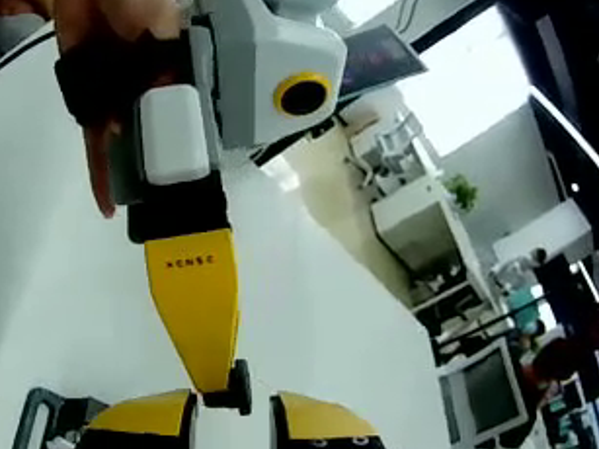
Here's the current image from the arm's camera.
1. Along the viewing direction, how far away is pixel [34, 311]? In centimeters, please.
27.1cm
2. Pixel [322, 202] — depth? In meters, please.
3.397m
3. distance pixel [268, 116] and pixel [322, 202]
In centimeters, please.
321.2cm
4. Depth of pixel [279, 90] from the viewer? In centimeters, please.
18.1cm
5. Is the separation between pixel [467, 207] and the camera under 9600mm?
yes
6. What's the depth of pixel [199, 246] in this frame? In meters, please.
0.119m
